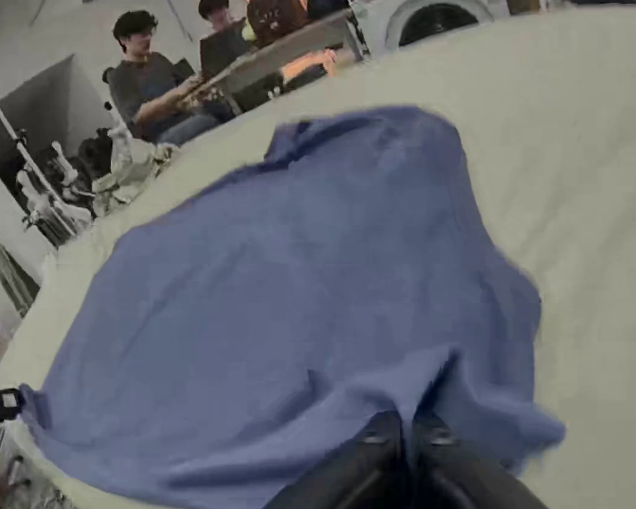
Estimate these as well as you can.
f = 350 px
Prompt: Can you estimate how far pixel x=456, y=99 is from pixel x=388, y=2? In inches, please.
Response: approximately 40.2 in

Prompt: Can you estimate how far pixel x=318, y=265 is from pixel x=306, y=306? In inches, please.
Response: approximately 1.5 in

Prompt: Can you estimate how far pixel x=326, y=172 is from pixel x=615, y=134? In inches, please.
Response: approximately 11.7 in

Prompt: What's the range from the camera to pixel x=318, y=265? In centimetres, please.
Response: approximately 27.5 cm

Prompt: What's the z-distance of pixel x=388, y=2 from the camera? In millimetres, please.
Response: approximately 1086 mm

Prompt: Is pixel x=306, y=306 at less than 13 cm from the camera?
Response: nope

